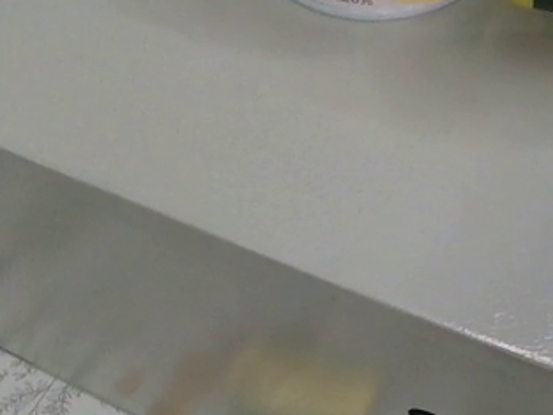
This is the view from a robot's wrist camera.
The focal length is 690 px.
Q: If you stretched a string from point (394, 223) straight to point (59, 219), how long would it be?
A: It's about 105mm.
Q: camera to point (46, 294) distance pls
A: Roughly 304mm from the viewpoint.
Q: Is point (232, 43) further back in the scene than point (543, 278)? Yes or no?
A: yes
